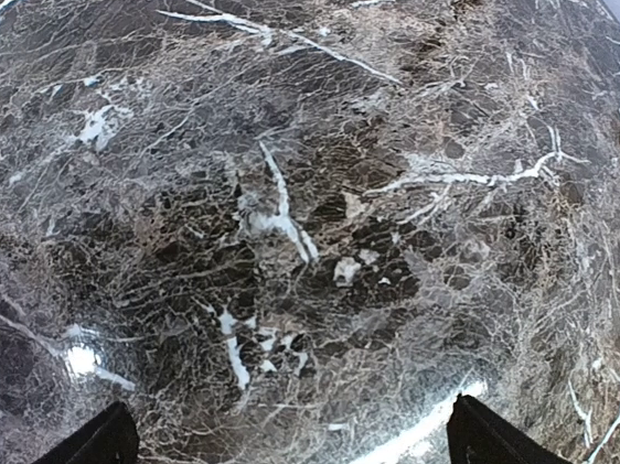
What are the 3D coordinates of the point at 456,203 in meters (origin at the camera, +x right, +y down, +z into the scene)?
(0.091, -0.017, 0.224)

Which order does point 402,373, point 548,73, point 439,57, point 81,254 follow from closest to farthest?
point 81,254 < point 402,373 < point 439,57 < point 548,73

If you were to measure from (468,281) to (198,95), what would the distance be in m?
0.19

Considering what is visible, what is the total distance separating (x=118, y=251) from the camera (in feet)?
0.57

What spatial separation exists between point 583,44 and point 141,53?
458mm

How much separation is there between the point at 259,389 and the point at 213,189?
104 mm

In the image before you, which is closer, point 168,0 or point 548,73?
point 168,0

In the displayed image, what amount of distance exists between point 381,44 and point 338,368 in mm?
212

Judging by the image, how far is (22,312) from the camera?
0.501 feet

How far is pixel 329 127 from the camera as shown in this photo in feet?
0.71

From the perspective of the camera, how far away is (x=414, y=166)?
0.22 m

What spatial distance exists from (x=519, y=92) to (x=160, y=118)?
272 millimetres

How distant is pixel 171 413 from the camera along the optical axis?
6.33 inches

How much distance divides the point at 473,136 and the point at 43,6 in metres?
0.33

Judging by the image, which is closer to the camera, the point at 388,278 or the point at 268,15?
the point at 388,278

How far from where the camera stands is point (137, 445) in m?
0.09

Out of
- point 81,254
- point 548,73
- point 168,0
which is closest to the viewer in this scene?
point 81,254

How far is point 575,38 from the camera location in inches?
12.80

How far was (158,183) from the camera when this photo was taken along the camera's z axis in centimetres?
18.5

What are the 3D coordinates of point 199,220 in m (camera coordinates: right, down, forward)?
(-0.056, -0.006, 0.186)

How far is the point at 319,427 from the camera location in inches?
6.90

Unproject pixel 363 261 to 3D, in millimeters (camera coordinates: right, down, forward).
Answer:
(29, 16, 201)

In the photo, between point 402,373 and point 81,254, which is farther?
point 402,373
